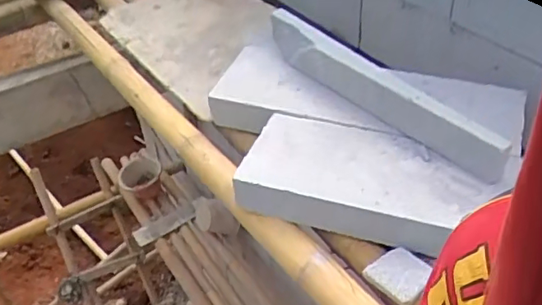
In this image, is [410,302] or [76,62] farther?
[76,62]

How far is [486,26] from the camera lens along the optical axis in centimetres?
118.2

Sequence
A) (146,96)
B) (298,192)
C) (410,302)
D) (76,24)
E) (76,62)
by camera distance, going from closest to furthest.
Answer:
(410,302) < (298,192) < (146,96) < (76,24) < (76,62)

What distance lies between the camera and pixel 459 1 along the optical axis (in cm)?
120.2

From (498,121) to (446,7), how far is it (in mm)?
382

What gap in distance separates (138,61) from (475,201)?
1.00 metres

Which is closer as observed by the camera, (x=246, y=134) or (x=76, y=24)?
(x=246, y=134)

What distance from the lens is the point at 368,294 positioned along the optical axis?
84.8 centimetres

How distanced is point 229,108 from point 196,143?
100 mm

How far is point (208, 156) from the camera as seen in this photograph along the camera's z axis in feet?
3.73

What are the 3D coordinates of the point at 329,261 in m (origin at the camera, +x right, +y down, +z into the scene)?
(0.095, 0.177, 0.894)

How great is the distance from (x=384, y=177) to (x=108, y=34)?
1.00 m

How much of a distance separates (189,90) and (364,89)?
418 mm

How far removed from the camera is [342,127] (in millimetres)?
1037

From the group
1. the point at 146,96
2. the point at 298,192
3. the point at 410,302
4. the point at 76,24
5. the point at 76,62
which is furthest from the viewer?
the point at 76,62

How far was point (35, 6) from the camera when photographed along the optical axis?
1.80m

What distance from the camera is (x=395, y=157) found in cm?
94.7

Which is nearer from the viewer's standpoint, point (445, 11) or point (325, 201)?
point (325, 201)

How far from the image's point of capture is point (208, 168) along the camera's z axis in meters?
1.15

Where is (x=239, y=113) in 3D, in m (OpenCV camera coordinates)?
(-0.065, -0.082, 1.147)

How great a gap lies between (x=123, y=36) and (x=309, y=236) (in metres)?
0.88

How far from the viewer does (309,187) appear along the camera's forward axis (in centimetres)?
90.4

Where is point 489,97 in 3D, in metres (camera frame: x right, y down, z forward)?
(0.409, -0.103, 1.030)
